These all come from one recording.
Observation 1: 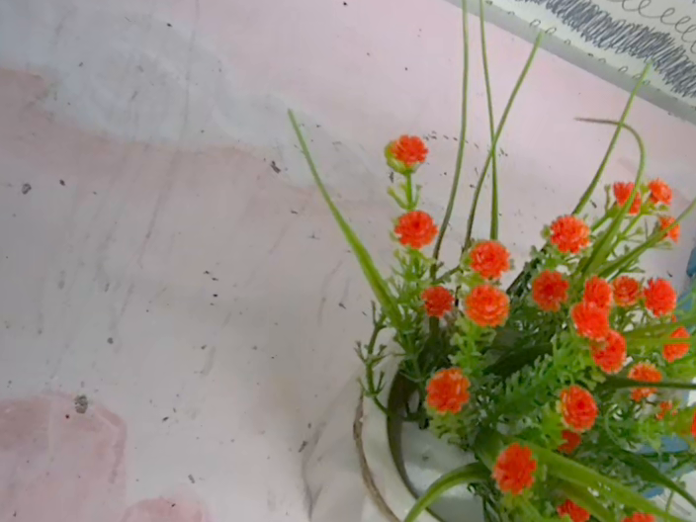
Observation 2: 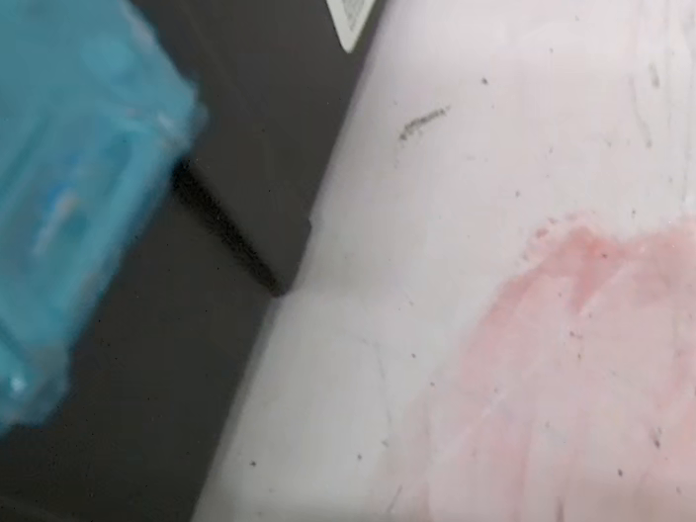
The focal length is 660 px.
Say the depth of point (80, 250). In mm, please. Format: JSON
{"estimate_mm": 79}
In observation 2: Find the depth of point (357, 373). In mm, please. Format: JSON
{"estimate_mm": 146}
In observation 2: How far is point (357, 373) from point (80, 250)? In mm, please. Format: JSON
{"estimate_mm": 76}
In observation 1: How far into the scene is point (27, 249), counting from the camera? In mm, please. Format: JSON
{"estimate_mm": 296}
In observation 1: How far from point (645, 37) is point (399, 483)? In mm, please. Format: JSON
{"estimate_mm": 382}
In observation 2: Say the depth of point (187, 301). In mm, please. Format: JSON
{"estimate_mm": 126}
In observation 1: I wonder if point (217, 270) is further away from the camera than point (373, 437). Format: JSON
{"estimate": true}
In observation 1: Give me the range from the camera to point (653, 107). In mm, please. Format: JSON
{"estimate_mm": 442}
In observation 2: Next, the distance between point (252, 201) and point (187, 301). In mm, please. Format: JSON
{"estimate_mm": 22}
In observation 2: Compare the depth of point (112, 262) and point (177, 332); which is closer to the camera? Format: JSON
{"estimate": "point (112, 262)"}
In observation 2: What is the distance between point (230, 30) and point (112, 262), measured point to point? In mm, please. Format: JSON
{"estimate_mm": 56}
